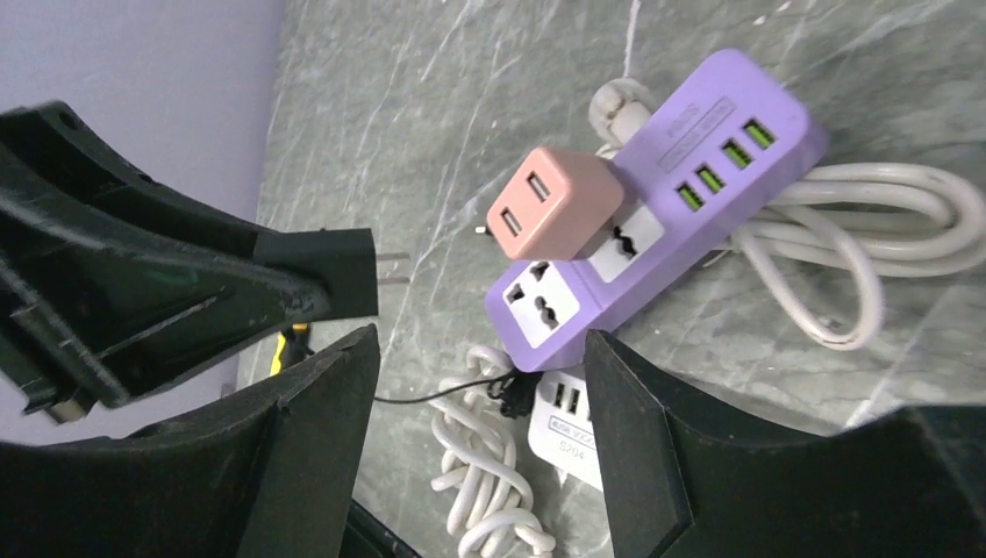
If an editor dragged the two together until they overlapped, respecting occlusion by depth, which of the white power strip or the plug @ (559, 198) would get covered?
The white power strip
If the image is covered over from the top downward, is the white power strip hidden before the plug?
No
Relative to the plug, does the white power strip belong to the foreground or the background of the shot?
The background
